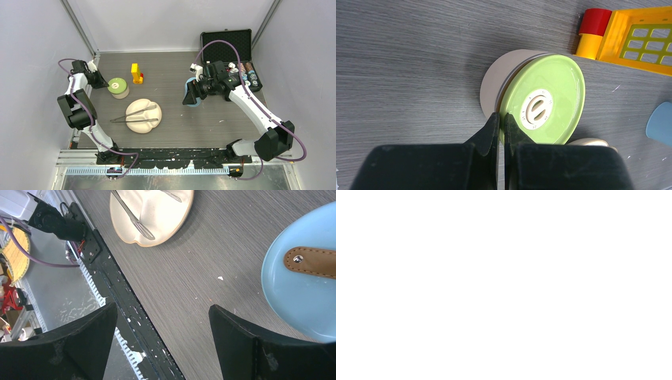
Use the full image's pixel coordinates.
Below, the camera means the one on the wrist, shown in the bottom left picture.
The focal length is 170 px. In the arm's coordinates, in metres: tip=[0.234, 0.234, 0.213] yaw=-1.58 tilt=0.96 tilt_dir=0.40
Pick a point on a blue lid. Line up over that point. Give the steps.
Blue lid: pixel (285, 294)
Where the gripper would land: (217, 294)
Error right in the picture ≈ 0.092 m
Error up in the picture ≈ 0.012 m
Picture right, in the arm's axes = (cos(yaw), sin(yaw)) = (cos(-1.58), sin(-1.58)) = (-0.009, -1.000)
Picture up, in the arm's axes = (-sin(yaw), cos(yaw)) = (1.000, -0.009)
Move = error right · picture right + error up · picture up = 0.092 · (-0.009, -1.000) + 0.012 · (1.000, -0.009) = (0.011, -0.092) m
Target = tip + move = (0.234, 0.234) + (0.011, -0.092) = (0.245, 0.142) m
Length of the move = √(0.011² + (-0.092)²) = 0.093 m
Lined up before moving (within 0.02 m)? 0.093 ≥ 0.02, so no
